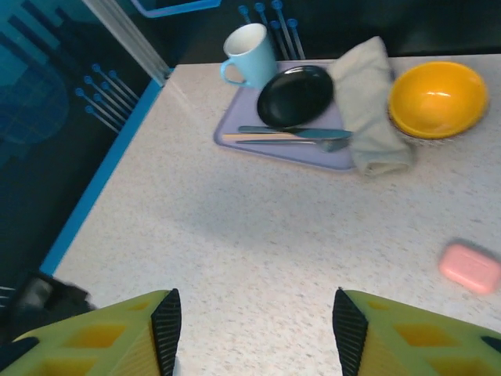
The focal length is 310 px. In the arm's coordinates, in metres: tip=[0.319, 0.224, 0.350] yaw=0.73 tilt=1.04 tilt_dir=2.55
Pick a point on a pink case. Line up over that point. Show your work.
Pink case: pixel (465, 265)
Spot straight below the gripper: (365, 352)
Gap right in the image ≈ 0.127 m
Gap up in the image ≈ 0.084 m
Image right, in the arm's axes = (cos(yaw), sin(yaw)) = (cos(0.73), sin(0.73)) = (0.745, 0.667)
Image up, in the arm's axes = (-sin(yaw), cos(yaw)) = (-0.667, 0.745)
Move = gap right · image right + gap up · image up = 0.127 · (0.745, 0.667) + 0.084 · (-0.667, 0.745) = (0.039, 0.147) m
Target = tip + move = (0.319, 0.224) + (0.039, 0.147) = (0.358, 0.371) m
Length of the move = √(0.039² + 0.147²) = 0.152 m
Lined up before the move (within 0.02 m)? 0.152 ≥ 0.02, so no
